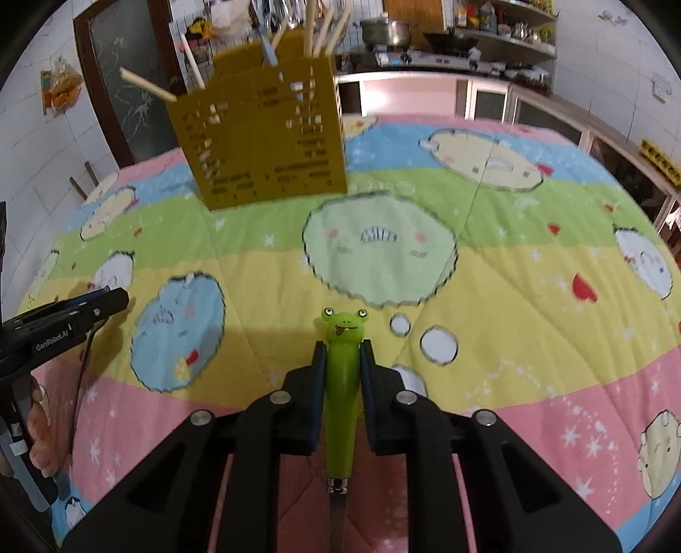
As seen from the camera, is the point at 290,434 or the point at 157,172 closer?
the point at 290,434

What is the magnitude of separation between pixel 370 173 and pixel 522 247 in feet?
0.527

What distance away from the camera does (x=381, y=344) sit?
0.459 feet

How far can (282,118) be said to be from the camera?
0.591 ft

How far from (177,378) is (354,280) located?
5.27 inches

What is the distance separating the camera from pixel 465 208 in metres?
0.201

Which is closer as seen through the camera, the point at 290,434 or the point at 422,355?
the point at 290,434

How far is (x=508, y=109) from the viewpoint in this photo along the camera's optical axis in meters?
1.023

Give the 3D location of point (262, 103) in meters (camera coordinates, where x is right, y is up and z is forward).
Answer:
(-0.063, 0.141, 0.168)

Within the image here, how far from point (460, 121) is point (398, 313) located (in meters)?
0.348

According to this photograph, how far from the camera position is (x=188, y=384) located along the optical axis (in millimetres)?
133

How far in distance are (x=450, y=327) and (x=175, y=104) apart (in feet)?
0.906

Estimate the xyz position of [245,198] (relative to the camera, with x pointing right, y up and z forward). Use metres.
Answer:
(-0.095, 0.081, 0.239)

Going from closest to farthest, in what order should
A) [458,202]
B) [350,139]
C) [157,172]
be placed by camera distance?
[458,202], [350,139], [157,172]

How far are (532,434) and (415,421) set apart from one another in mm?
93

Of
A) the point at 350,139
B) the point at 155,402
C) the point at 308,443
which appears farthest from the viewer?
the point at 350,139

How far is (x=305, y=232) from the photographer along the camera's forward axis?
0.199 m

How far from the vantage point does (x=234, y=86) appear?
15.4 cm

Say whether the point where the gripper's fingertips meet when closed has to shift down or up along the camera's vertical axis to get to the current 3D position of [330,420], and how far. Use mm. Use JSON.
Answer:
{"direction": "down", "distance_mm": 23}

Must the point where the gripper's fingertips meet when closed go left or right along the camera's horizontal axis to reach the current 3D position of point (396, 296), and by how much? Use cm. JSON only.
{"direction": "right", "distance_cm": 3.2}

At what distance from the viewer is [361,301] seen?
0.518 ft

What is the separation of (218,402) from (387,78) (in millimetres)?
1223

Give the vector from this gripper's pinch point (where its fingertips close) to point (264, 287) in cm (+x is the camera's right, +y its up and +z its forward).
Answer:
(-5.3, 3.1, 4.3)

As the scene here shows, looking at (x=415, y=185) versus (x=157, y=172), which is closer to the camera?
(x=415, y=185)

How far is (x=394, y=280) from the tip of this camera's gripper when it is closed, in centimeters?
5.9

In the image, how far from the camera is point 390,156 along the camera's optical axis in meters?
0.266

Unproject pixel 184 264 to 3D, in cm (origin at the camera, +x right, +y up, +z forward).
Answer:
(-13.6, 1.3, 19.9)
